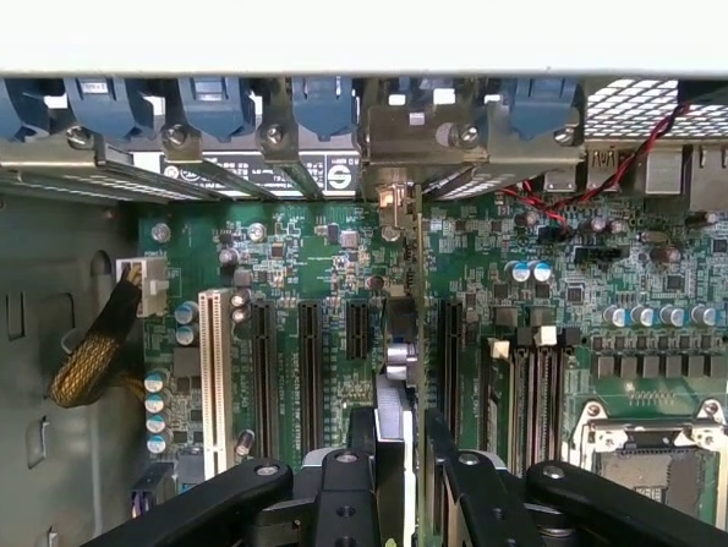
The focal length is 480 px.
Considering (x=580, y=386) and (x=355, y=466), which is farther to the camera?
(x=580, y=386)

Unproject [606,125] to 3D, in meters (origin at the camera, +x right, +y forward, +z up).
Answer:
(0.079, 0.156, 0.048)

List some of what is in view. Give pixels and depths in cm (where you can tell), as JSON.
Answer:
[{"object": "green motherboard", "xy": [337, 257], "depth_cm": 21.2}, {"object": "gpu", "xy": [401, 373]}]

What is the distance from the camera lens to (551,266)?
215 mm

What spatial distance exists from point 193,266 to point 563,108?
16.7cm

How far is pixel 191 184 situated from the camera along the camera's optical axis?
14.8 centimetres

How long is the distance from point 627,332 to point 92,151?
0.717 ft

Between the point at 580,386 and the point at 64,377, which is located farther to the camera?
the point at 580,386

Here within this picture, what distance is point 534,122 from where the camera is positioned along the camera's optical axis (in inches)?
3.61

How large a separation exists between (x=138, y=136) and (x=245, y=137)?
0.021 meters

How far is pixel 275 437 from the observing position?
0.215 m

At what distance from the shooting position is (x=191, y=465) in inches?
8.32

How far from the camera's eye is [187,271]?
210 mm

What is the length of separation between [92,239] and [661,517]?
195 mm

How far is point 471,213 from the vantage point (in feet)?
0.696

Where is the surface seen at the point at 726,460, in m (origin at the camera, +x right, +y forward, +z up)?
(0.169, 0.223, -0.087)

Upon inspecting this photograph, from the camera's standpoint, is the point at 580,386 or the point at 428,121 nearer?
the point at 428,121

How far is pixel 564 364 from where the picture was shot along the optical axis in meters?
0.218
